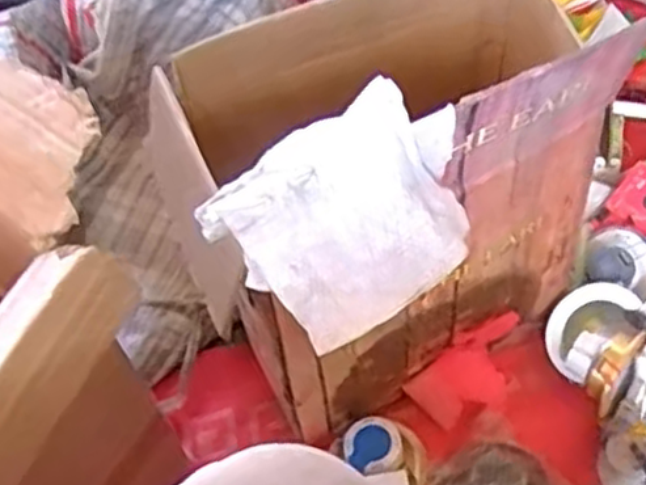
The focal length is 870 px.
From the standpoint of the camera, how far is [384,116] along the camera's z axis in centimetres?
49.2

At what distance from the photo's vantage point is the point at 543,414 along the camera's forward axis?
0.90 metres

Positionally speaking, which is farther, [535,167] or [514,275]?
[514,275]

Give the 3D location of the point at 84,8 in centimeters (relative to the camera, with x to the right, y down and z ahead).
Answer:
(-27.8, -27.5, 104.6)

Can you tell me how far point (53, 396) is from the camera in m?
0.54

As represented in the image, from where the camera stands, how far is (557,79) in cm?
55.8

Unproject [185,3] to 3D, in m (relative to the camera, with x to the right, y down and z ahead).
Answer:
(-0.161, -0.283, 1.040)

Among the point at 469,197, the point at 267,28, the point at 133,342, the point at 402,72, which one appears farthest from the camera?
the point at 133,342

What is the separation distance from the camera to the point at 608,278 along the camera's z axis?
89.4 cm

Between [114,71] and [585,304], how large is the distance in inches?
24.31

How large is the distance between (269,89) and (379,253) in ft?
1.23

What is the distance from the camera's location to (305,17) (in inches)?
29.83

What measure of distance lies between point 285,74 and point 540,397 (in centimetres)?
42.6

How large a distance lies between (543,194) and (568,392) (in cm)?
28.9

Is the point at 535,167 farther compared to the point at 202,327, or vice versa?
the point at 202,327

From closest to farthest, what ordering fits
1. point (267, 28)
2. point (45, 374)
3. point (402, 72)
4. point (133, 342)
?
1. point (45, 374)
2. point (267, 28)
3. point (402, 72)
4. point (133, 342)

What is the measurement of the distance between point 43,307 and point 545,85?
339 mm

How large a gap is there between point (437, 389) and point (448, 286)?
0.16 metres

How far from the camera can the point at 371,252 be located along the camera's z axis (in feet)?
1.62

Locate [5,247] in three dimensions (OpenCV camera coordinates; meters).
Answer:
(-0.289, 0.004, 0.832)

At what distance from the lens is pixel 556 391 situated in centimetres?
89.7

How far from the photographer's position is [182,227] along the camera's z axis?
104.0 centimetres
